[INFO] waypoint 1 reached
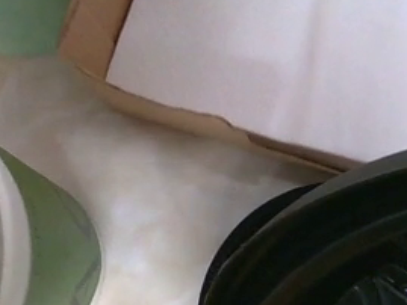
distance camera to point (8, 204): 121 mm
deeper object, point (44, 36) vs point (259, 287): point (44, 36)
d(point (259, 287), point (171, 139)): 151 mm
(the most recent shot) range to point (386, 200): 79 mm
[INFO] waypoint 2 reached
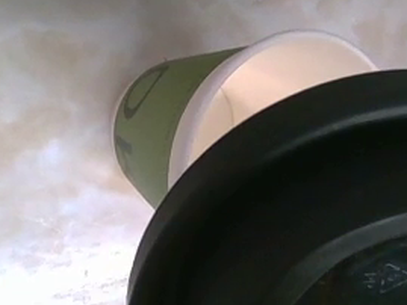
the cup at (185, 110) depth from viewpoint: 183 mm
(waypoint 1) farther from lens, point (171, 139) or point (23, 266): point (171, 139)
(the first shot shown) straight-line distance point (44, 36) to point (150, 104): 72 mm
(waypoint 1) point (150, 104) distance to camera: 185 mm
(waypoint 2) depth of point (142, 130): 223 mm
